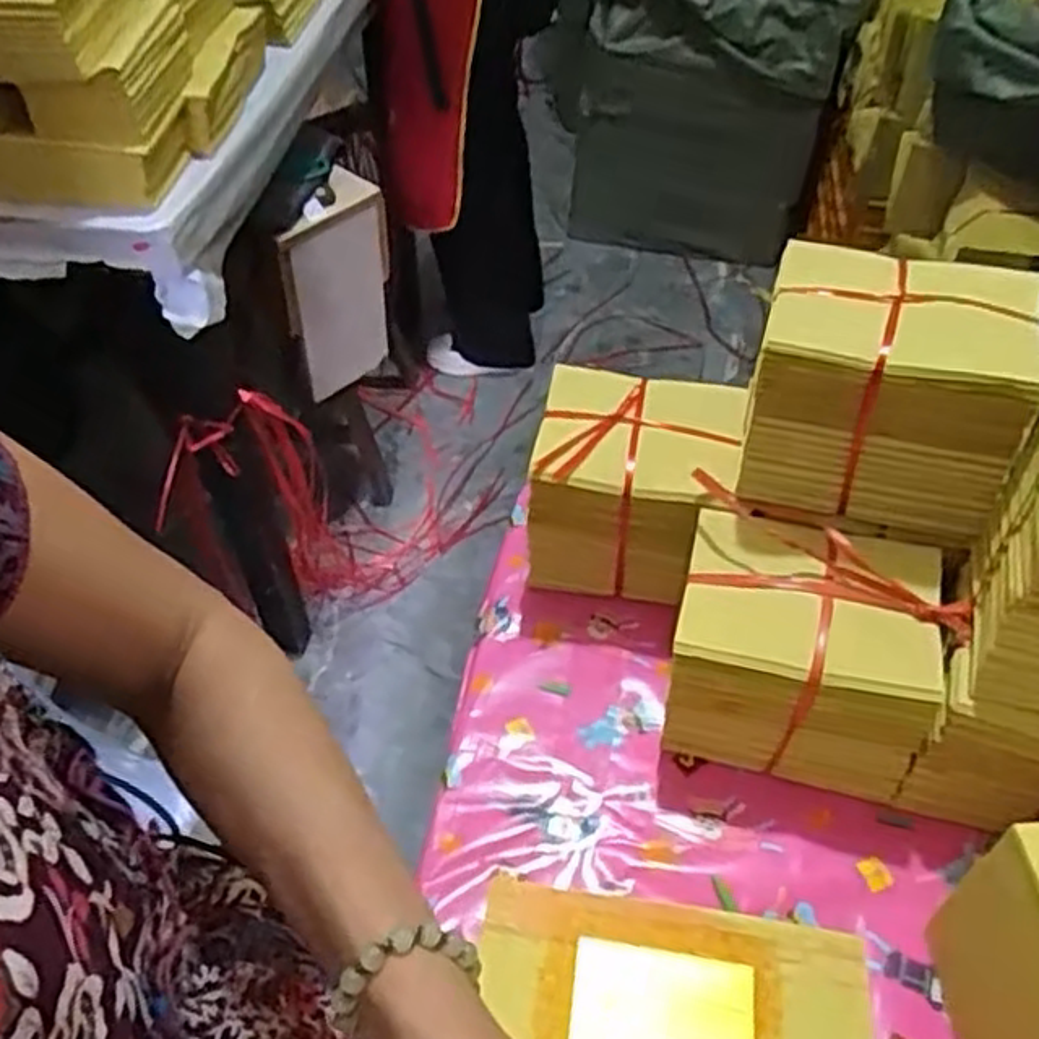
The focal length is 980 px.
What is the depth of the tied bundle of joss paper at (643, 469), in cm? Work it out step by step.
Opposite edges: (649, 378), (623, 599)
Real span: about 17.4 cm
Span in pixels = sqrt((649 - 623)^2 + (599 - 378)^2) = 223 px
Depth = focal length * real span / span in pixels = 980 * 17.4 / 223 = 76.5 cm
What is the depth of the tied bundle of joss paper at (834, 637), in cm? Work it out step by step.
Opposite edges: (688, 571), (968, 639)
Real span: about 20.2 cm
Span in pixels = sqrt((968 - 688)^2 + (639 - 571)^2) = 288 px
Depth = focal length * real span / span in pixels = 980 * 20.2 / 288 = 68.7 cm
